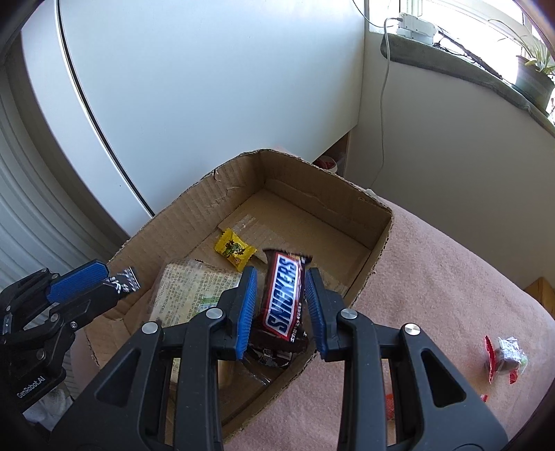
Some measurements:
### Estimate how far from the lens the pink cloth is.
16 cm

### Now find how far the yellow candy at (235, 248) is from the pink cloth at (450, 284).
23 cm

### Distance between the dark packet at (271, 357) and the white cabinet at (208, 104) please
27 cm

